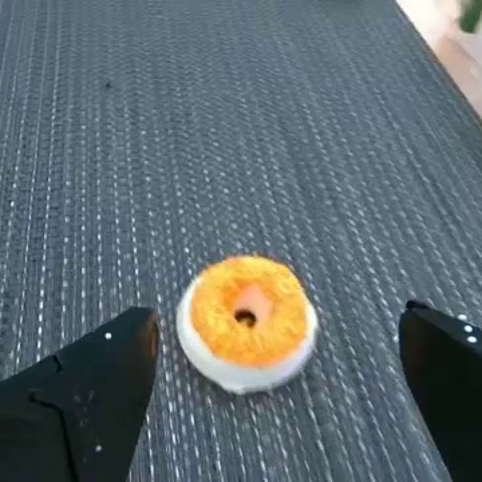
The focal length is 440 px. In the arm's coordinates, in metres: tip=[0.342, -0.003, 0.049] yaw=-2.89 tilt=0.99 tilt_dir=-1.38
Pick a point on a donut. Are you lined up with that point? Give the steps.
Donut: pixel (248, 319)
Going straight down, the gripper lands at: (256, 373)
Offset right in the image ~ -0.002 m
Offset up in the image ~ 0.020 m
Image right, in the arm's axes = (cos(yaw), sin(yaw)) = (cos(-2.89), sin(-2.89)) = (-0.969, -0.249)
Image up, in the arm's axes = (-sin(yaw), cos(yaw)) = (0.249, -0.969)
Move = offset right * image right + offset up * image up = -0.002 * (-0.969, -0.249) + 0.020 * (0.249, -0.969) = (0.007, -0.019) m
Target = tip + move = (0.342, -0.003) + (0.007, -0.019) = (0.349, -0.022) m
Length of the move = sqrt(0.007**2 + (-0.019)**2) = 0.02025 m
Lined up (within 0.02 m)? 0.02025 >= 0.02, so no
